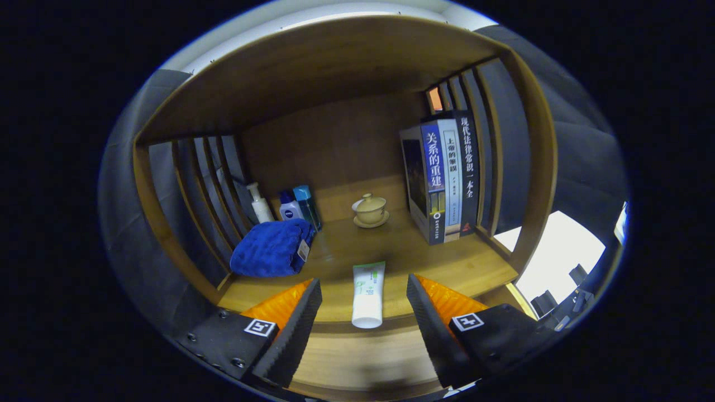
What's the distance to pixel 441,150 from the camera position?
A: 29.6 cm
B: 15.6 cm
A
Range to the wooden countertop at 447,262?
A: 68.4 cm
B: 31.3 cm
B
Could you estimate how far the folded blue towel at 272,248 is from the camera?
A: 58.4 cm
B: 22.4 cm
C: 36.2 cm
C
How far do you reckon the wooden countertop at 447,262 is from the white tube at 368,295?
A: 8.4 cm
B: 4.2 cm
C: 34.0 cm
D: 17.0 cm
D
